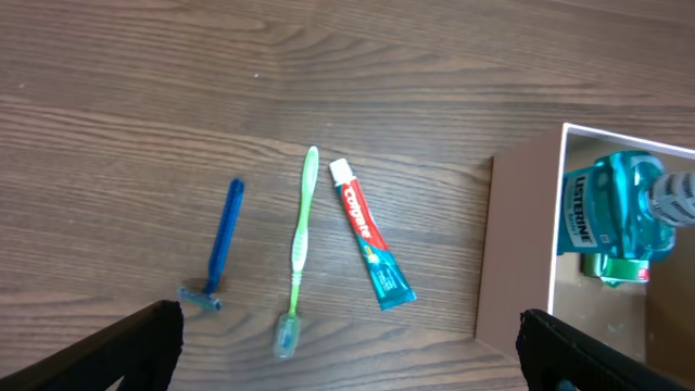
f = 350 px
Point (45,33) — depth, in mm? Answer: 326 mm, roughly.
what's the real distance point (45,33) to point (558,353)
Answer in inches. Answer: They're about 17.8 in apart.
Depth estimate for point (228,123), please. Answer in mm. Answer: Approximately 335 mm.
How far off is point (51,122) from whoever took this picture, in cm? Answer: The depth is 31.5 cm.
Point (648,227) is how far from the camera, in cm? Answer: It's roughly 22.7 cm from the lens.
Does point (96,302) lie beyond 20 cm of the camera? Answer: yes
